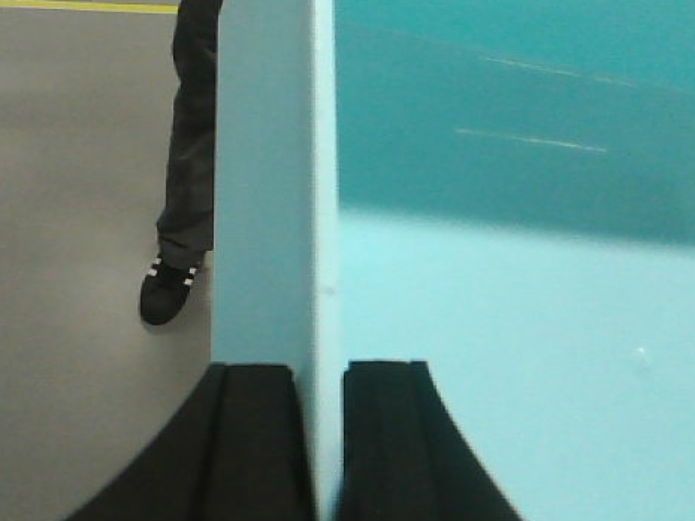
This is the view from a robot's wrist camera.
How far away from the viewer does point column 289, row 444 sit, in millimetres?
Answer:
95 mm
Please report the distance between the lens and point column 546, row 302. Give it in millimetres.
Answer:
252 mm
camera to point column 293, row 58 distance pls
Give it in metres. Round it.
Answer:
0.15 m
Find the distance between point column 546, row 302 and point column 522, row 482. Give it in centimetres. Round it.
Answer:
6 cm
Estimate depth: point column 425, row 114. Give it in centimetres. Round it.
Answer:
26 cm
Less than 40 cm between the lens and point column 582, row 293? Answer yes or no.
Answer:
yes
